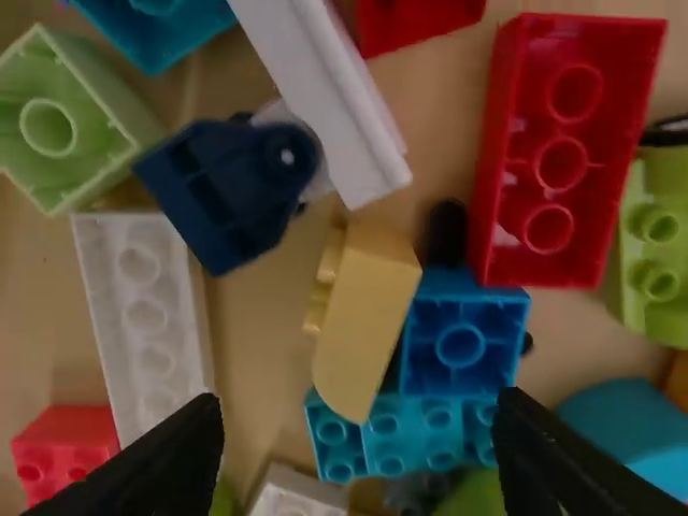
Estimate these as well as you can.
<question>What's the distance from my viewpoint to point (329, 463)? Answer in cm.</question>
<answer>Along the camera's viewing axis, point (329, 463) is 14.7 centimetres out.</answer>
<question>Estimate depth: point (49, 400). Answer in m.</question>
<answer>The z-distance from the camera to point (49, 400) is 0.159 metres.</answer>
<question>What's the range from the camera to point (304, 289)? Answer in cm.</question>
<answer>From the viewpoint of this photo, point (304, 289) is 14.3 centimetres away.</answer>
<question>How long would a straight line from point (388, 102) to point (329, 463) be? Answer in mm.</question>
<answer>The Euclidean distance from point (388, 102) to point (329, 463) measures 122 millimetres.</answer>
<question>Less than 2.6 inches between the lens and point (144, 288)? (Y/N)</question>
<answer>N</answer>
